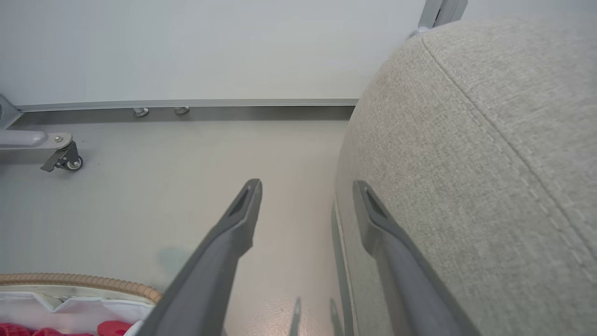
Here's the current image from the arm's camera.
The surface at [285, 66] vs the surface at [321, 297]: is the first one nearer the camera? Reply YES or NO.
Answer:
NO
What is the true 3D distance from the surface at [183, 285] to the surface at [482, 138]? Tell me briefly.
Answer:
It's about 5.7 inches.
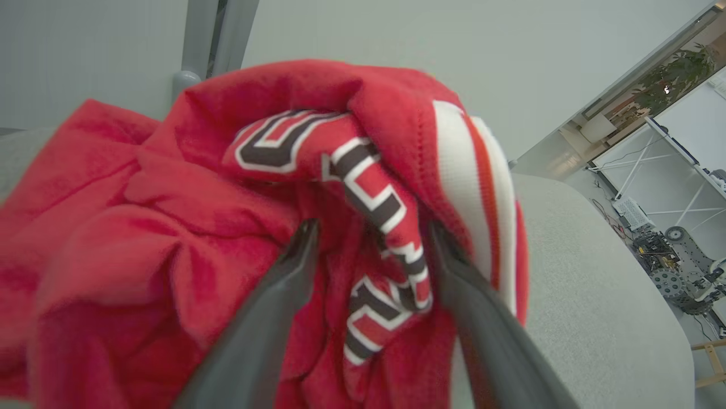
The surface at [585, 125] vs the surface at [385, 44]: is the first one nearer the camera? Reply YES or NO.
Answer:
NO
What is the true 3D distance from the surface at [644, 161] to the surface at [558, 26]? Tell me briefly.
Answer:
It's about 126.9 inches.
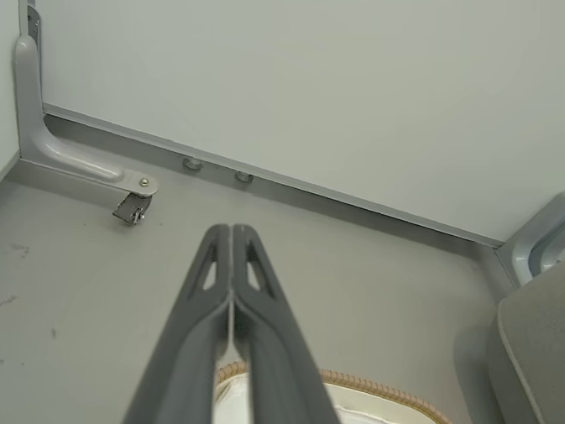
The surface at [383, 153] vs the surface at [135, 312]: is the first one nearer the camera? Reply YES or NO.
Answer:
NO
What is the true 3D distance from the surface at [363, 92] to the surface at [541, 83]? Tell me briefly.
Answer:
It's about 10.4 inches.
